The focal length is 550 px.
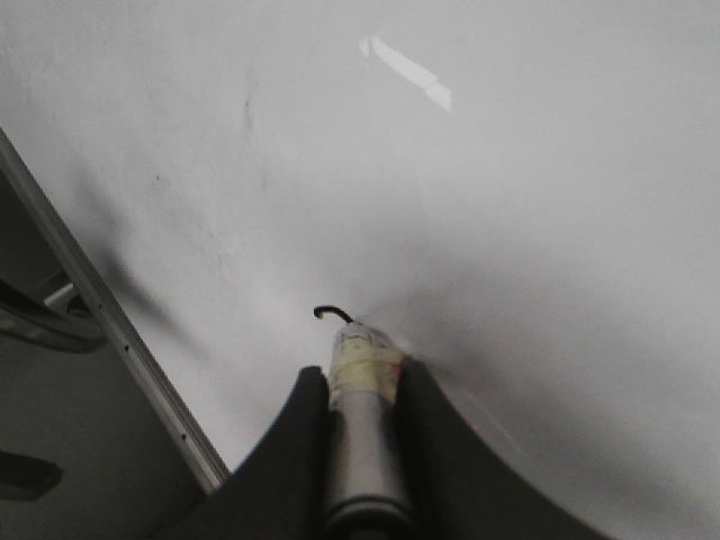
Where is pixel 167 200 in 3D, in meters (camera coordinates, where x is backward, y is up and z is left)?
(-0.271, 0.028, 0.097)

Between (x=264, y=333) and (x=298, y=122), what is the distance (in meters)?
0.09

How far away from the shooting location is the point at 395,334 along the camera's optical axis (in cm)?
19.8

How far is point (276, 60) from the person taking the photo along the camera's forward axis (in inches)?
8.53

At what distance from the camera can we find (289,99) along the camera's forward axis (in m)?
0.21

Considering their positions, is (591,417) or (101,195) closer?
(591,417)

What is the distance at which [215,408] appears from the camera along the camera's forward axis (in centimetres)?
26.6

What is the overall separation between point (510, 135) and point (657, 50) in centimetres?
4.2

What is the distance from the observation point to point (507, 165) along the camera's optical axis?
0.544 feet

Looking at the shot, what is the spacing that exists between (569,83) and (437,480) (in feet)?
0.40

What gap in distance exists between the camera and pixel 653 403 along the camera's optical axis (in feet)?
0.49

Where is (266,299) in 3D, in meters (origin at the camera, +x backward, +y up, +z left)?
(-0.236, -0.018, 0.042)

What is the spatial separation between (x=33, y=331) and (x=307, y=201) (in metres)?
0.11

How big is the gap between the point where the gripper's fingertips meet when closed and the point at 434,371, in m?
0.08

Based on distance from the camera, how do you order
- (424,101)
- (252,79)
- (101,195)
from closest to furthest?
1. (424,101)
2. (252,79)
3. (101,195)

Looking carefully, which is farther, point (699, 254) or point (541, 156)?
point (541, 156)

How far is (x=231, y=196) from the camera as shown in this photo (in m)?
0.24

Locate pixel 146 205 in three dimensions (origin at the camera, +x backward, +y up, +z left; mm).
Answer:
(-283, 27, 111)

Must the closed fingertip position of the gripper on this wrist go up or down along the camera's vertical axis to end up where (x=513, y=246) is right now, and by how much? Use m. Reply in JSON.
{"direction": "up", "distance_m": 0.035}

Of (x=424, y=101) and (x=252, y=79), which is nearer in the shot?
(x=424, y=101)

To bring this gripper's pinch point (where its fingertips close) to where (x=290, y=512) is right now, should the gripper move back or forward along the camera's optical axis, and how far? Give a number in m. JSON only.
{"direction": "back", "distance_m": 0.052}

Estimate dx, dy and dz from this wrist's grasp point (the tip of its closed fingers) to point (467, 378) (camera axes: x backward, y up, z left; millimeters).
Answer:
(-66, -8, -34)

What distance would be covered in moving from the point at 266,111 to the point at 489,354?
12.9cm

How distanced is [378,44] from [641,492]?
159mm

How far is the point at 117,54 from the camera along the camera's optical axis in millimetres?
282

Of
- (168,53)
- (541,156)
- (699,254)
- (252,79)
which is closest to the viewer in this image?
(699,254)

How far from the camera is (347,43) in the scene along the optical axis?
0.20 m
